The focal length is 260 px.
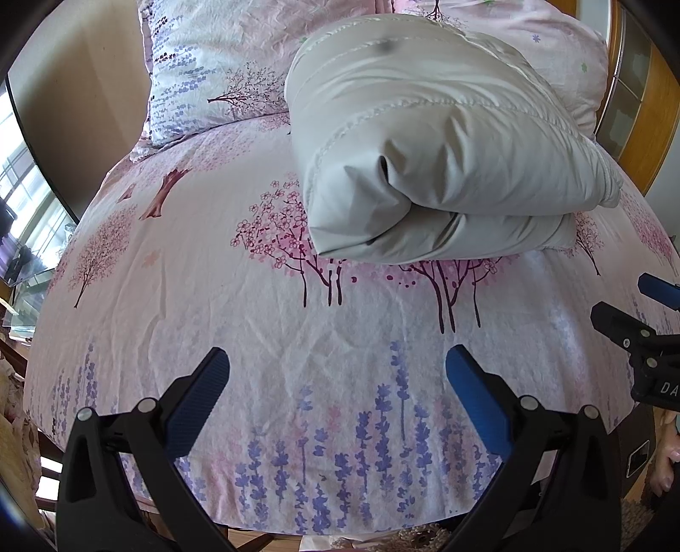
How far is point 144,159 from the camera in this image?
13.72 inches

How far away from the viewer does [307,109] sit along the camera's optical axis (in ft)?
0.404

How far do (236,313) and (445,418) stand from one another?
153 millimetres

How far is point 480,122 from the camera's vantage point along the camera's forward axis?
0.269ft

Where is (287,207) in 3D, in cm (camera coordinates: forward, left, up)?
(22.8, 4.6, 6.3)

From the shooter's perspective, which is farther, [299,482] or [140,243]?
[140,243]

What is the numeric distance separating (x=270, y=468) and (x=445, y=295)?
159mm

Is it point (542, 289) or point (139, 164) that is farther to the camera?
point (139, 164)

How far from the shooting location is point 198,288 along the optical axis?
0.185m

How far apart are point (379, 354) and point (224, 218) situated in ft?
0.605

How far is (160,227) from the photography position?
9.08 inches

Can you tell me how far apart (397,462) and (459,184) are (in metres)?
0.142

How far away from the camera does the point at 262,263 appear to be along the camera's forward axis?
195mm

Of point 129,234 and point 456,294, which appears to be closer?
point 456,294

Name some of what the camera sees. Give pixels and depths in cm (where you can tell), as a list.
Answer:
- pale grey puffy jacket (442, 156): 8.4 cm
- window (21, 191)
- pink sheet (297, 331): 16.4 cm

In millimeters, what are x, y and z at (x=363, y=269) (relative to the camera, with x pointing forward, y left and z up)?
(188, -18, 5)

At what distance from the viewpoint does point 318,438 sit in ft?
0.414

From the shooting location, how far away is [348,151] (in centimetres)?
9.1
